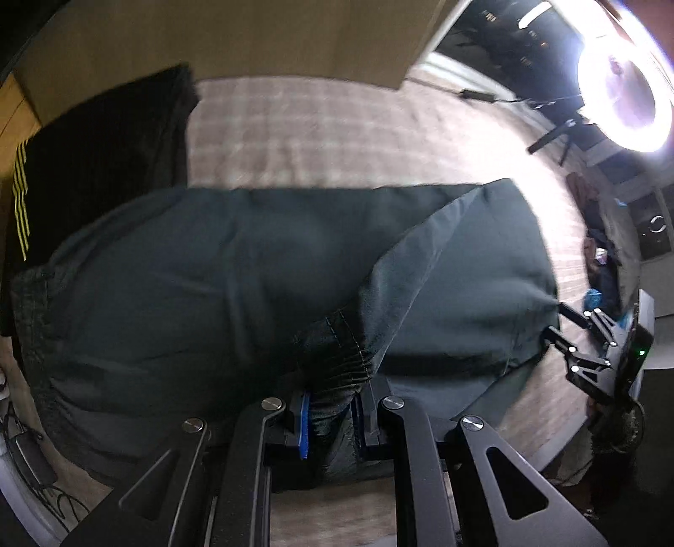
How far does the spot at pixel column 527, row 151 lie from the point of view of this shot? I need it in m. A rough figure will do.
0.37 metres
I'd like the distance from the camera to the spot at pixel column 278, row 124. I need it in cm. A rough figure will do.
25 centimetres
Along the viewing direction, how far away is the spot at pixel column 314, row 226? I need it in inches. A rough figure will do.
8 inches
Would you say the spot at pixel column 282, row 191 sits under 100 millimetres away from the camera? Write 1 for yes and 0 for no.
0
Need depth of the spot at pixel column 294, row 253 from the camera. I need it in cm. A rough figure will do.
18 centimetres
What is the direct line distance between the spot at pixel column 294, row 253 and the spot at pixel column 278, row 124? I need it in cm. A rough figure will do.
17 centimetres
